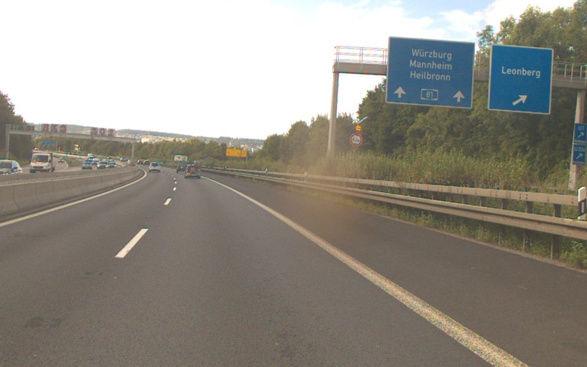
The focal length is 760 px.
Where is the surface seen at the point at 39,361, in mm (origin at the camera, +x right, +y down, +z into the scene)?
(-2025, 1350, 5968)

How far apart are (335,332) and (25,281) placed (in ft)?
15.5

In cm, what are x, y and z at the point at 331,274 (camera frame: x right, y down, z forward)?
(55, 126, 1113)

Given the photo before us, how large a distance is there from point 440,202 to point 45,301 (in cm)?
1501

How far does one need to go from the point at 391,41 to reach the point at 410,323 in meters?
42.0

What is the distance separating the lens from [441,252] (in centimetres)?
1432

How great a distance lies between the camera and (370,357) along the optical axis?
6.32 meters

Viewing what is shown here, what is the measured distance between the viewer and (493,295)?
31.9 ft

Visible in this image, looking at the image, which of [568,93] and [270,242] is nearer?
[270,242]

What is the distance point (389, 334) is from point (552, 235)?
32.5 ft

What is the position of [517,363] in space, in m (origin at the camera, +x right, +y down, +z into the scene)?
(1.79, 1.37, 6.27)

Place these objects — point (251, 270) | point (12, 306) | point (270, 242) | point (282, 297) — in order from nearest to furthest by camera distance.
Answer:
point (12, 306) → point (282, 297) → point (251, 270) → point (270, 242)

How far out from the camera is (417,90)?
159ft

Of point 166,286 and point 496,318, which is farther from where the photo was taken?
point 166,286

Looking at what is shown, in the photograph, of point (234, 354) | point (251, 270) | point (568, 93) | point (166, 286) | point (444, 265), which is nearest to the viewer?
point (234, 354)

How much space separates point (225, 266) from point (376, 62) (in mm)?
38861

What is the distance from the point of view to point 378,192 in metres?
29.0

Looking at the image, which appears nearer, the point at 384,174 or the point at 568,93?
the point at 384,174

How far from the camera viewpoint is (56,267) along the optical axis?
36.8 ft

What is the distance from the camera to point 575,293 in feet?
32.7

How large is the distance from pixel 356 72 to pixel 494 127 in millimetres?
23710

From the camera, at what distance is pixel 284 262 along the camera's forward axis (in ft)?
40.7

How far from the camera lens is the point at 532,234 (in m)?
16.7
